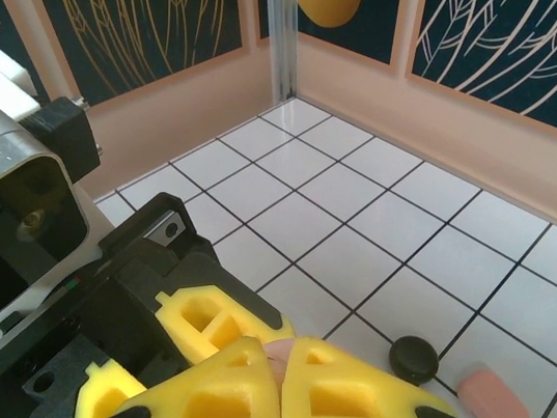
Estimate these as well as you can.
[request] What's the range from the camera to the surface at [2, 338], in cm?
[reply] Roughly 11.9 centimeters.
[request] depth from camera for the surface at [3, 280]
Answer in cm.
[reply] Roughly 9.2 centimeters.
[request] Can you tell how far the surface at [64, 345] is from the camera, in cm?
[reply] Roughly 12.4 centimeters.
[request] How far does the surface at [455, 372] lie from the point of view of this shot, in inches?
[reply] Roughly 16.6 inches.
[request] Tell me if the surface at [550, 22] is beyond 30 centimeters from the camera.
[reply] Yes.
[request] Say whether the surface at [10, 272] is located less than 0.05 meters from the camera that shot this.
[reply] No.
